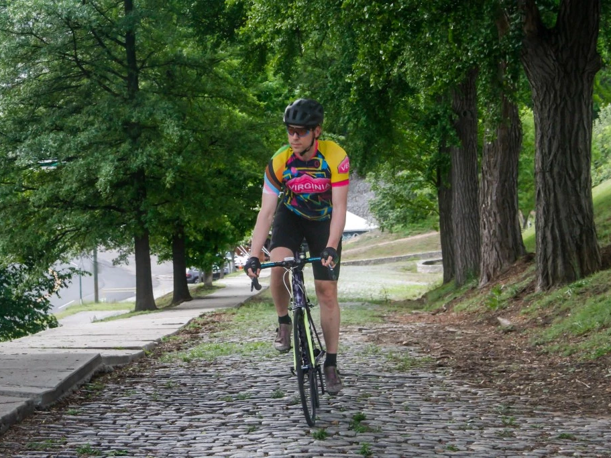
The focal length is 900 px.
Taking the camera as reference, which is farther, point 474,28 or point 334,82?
point 334,82

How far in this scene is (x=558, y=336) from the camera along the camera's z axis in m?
10.8

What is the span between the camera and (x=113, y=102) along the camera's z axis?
2308 centimetres

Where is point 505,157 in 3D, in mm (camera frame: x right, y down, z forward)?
(3957, -1421, 17836)

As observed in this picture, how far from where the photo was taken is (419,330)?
13.7m

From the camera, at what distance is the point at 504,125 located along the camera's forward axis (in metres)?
17.7

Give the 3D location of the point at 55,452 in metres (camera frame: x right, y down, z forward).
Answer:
(-1.62, 1.45, 5.87)

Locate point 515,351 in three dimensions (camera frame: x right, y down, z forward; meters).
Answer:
(2.49, 1.46, 10.68)

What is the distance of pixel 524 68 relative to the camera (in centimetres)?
1331

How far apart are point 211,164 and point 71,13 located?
5.23 meters

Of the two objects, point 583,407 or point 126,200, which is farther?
point 126,200

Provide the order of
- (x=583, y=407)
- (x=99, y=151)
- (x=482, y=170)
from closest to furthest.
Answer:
(x=583, y=407) < (x=482, y=170) < (x=99, y=151)

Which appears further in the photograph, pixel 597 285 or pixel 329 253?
pixel 597 285

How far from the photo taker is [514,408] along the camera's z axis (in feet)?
24.0

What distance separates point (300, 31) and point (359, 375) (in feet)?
38.3

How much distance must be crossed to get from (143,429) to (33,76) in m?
18.5

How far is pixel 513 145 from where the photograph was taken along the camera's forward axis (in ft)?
58.9

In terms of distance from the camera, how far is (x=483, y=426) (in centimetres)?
645

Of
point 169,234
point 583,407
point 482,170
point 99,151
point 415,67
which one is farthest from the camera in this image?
point 169,234

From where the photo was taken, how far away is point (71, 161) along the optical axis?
2292cm

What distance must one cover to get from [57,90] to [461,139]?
10.6 m

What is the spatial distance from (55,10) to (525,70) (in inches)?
517

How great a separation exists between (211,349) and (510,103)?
29.1ft
